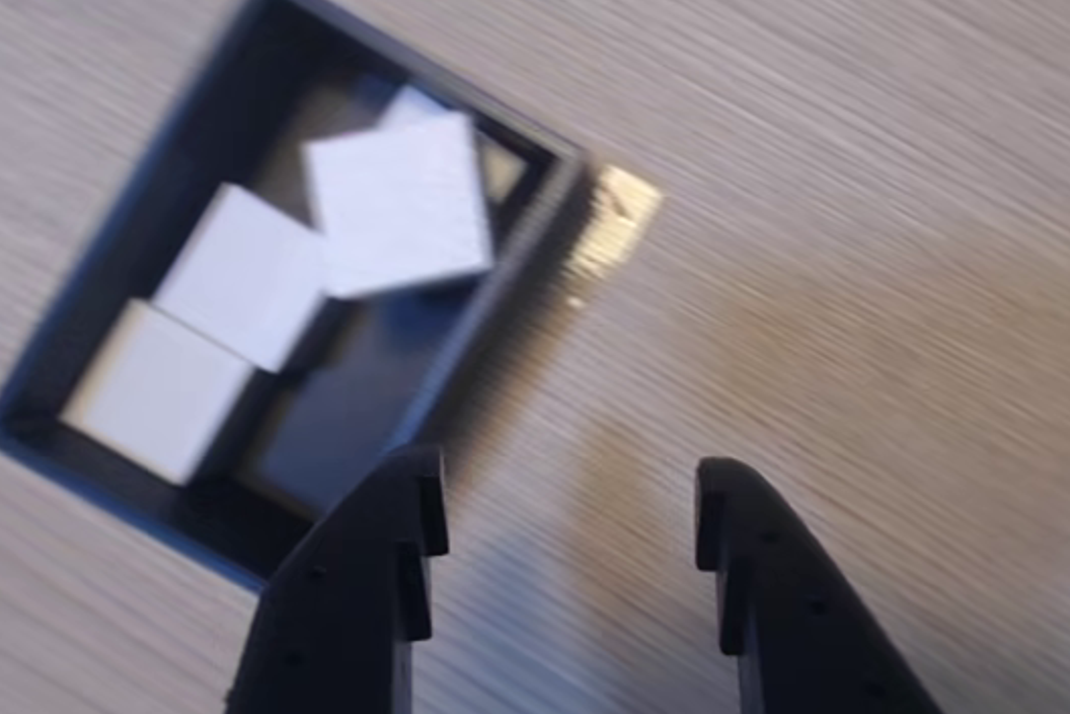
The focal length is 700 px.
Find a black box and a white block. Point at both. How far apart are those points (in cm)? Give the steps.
Black box: pixel (298, 69), depth: about 19.6 cm
White block: pixel (159, 392), depth: about 19.0 cm
Offset in the image plane: about 9.6 cm
Depth offset = 19.6 - 19.0 = 0.6 cm
Straight-line distance = sqrt(offset in the image plane^2 + depth offset^2) = sqrt(9.6^2 + 0.6^2) = 9.6 cm
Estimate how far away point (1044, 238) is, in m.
0.20
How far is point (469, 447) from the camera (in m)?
0.20
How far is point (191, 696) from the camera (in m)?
0.21
